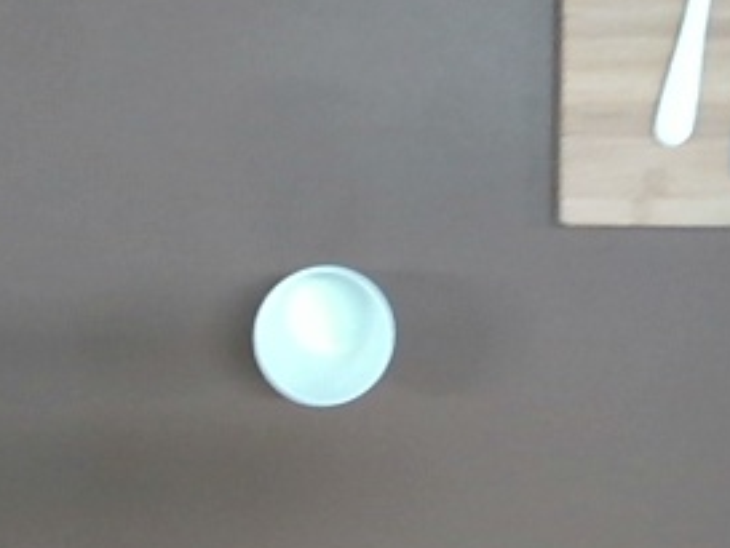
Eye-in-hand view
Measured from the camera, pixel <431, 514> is 26.3 in away.
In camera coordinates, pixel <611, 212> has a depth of 24.9 in.
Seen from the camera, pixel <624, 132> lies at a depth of 24.7 in.
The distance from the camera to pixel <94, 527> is 26.3 in.
